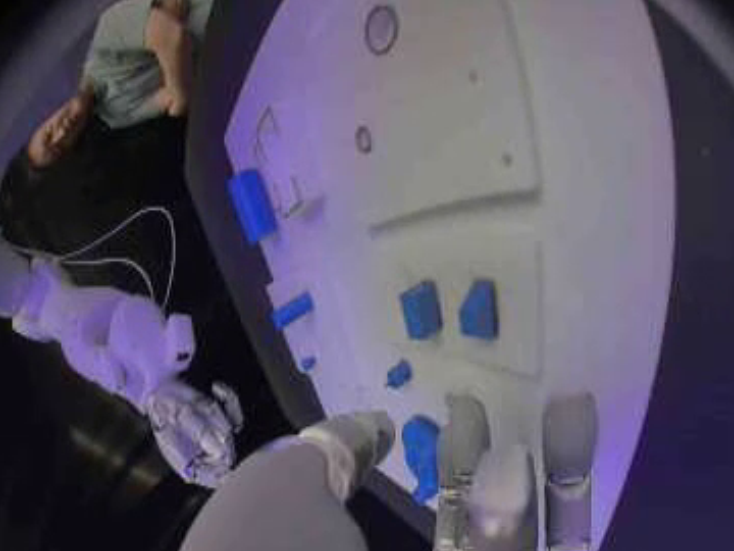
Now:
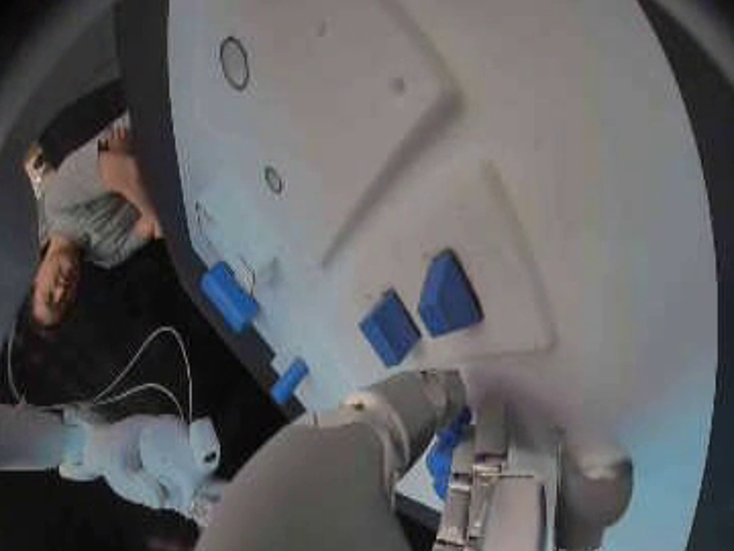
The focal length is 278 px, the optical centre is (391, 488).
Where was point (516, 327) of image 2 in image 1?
[518, 353]
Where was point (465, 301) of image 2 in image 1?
[489, 320]
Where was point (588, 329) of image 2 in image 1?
[564, 376]
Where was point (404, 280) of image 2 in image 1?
[447, 282]
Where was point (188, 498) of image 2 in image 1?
[149, 391]
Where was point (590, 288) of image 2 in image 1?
[574, 352]
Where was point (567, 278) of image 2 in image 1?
[562, 339]
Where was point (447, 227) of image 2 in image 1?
[495, 265]
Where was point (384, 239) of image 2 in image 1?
[442, 243]
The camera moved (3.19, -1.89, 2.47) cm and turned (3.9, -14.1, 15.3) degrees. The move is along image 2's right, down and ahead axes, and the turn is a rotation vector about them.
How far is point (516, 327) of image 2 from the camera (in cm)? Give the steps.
In image 1: (518, 353)
Lens distortion: too large to triangulate
Estimated depth ≈ 8.4 cm
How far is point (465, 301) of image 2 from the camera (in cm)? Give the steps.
In image 1: (489, 320)
Lens distortion: too large to triangulate
Estimated depth ≈ 8.4 cm
